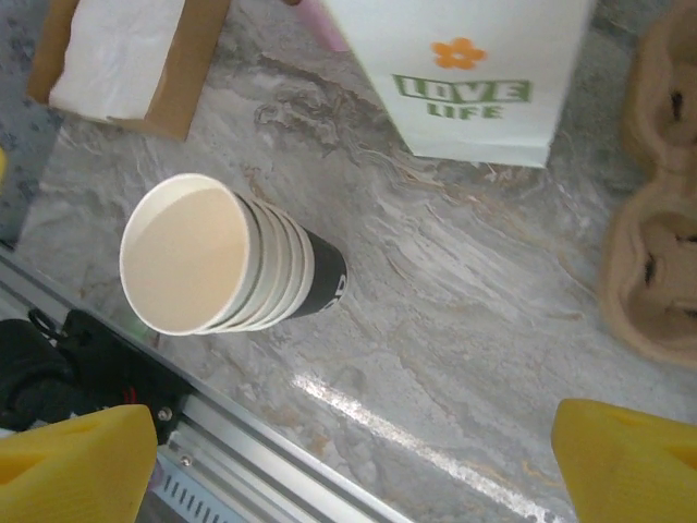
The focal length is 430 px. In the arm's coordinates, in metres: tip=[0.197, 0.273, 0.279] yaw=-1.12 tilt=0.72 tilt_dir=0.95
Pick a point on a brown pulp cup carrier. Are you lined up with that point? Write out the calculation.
Brown pulp cup carrier: at (647, 293)
Going straight down, the gripper lands at: (483, 359)
Error right in the picture ≈ 0.107 m
Error up in the picture ≈ 0.043 m
Picture right, in the arm's axes = (cos(yaw), sin(yaw)) = (cos(-1.12), sin(-1.12)) = (0.436, -0.900)
Picture up, in the arm's axes = (-sin(yaw), cos(yaw)) = (0.900, 0.436)
Move = error right * picture right + error up * picture up = 0.107 * (0.436, -0.900) + 0.043 * (0.900, 0.436) = (0.085, -0.078) m
New position = tip + move = (0.197, 0.273) + (0.085, -0.078) = (0.282, 0.195) m
Distance to move = sqrt(0.085^2 + (-0.078)^2) = 0.115 m
Lined up (within 0.02 m)? 0.115 >= 0.02, so no
